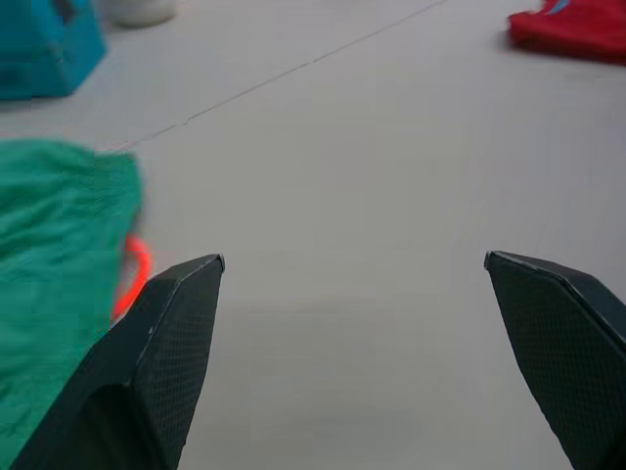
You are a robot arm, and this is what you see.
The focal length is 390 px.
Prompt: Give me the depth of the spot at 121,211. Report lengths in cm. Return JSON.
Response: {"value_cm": 23.2}

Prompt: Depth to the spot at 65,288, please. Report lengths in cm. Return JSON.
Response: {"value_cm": 19.5}

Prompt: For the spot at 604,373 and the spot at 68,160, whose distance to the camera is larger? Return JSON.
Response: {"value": "spot at 68,160"}

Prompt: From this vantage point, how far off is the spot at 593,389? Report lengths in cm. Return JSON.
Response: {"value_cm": 6.3}

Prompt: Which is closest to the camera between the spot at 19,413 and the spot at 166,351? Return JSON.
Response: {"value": "spot at 166,351"}

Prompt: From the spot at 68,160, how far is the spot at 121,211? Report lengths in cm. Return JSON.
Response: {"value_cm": 5.8}

